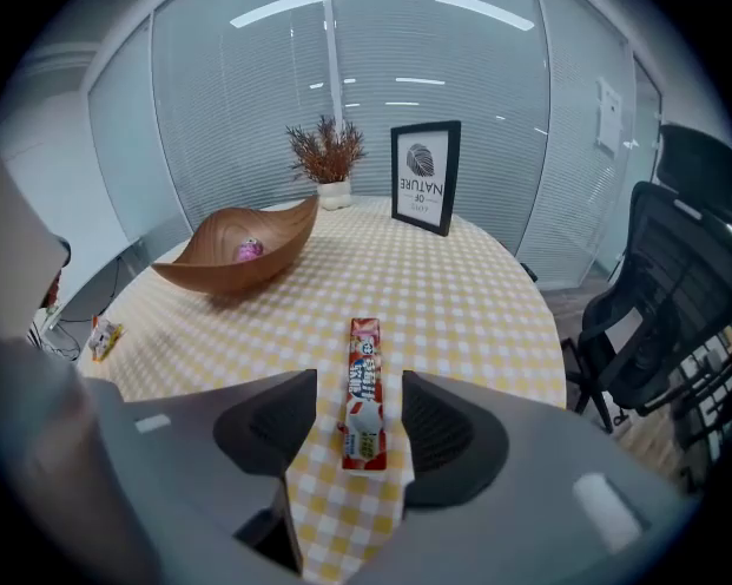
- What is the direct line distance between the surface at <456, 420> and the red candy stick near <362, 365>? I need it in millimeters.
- approximately 86 millimeters
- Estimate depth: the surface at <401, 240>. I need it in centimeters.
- approximately 31.2 centimeters
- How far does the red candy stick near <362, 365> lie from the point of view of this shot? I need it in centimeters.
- approximately 12.9 centimeters
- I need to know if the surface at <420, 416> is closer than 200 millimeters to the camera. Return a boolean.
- true
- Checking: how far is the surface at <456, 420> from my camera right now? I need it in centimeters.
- approximately 5.1 centimeters
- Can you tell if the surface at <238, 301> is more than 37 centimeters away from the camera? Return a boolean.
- false
